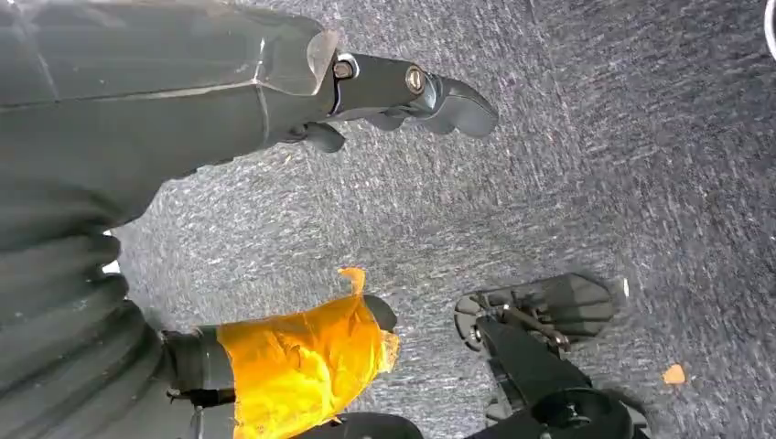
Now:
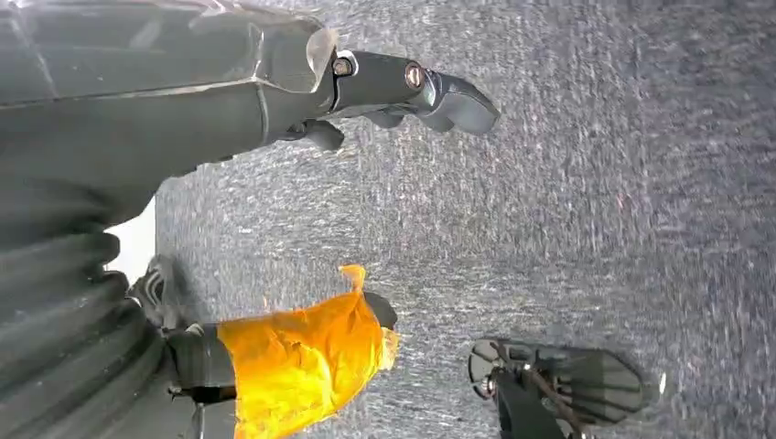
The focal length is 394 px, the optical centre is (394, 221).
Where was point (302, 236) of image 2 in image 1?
[271, 250]
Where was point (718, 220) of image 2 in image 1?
[634, 130]
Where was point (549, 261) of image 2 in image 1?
[503, 207]
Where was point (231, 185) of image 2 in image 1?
[190, 220]
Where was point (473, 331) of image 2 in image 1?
[452, 292]
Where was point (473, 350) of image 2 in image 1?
[456, 309]
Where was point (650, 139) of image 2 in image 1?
[560, 74]
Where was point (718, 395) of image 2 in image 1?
[673, 282]
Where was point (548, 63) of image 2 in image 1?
[456, 28]
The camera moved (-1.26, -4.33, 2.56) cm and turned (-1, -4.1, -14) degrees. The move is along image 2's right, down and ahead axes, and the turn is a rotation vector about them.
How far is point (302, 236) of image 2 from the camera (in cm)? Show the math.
Match in image 1: (271, 250)
Lens distortion: small
With the camera's turn undone = (271, 250) rotated by (1, 4.1, 14) degrees = (299, 216)
Disparity in y = 216 - 236 = -20 px
Pixels from centre = 216 - 221 = -5 px
Depth = (focal length · move down - pixels from centre · move ahead) / disparity = (394 · (-4.33) - (-5) · 2.56) / (-20) = (-1706.02 - (-12.8)) / (-20) = -1693.22 / (-20) = 84.7 cm
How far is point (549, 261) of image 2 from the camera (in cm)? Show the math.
Match in image 1: (503, 207)
Lens distortion: small
With the camera's turn undone = (503, 207) rotated by (1, 4.1, 14) degrees = (535, 231)
Disparity in y = 231 - 261 = -30 px
Pixels from centre = 231 - 221 = 10 px
Depth = (focal length · move down - pixels from centre · move ahead) / disparity = (394 · (-4.33) - 10 · 2.56) / (-30) = (-1706.02 - 25.6) / (-30) = -1731.62 / (-30) = 57.7 cm
